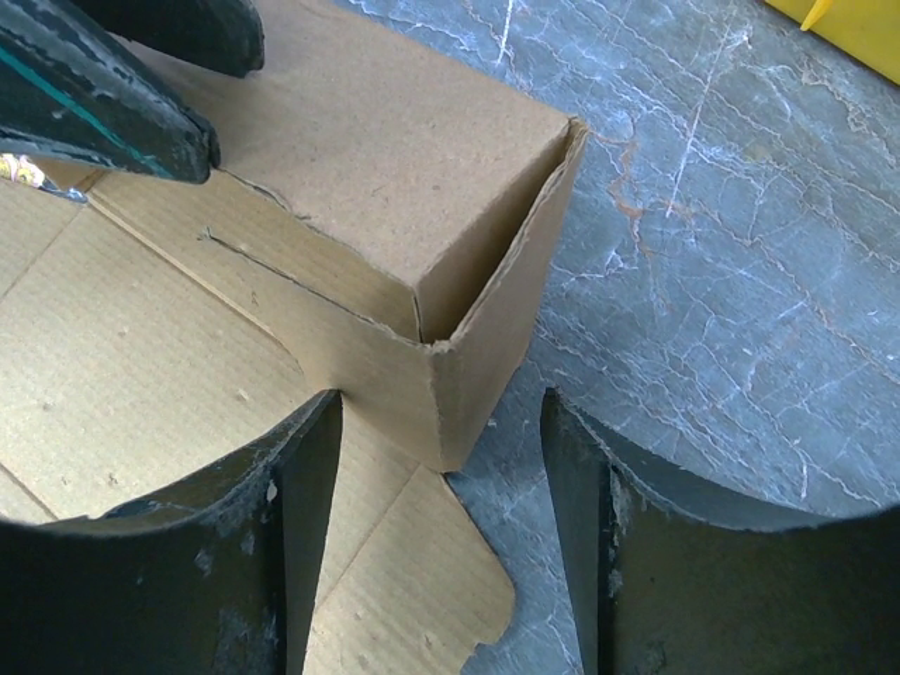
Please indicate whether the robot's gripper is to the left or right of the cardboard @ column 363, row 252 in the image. right
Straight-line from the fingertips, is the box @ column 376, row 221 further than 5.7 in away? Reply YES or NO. NO.
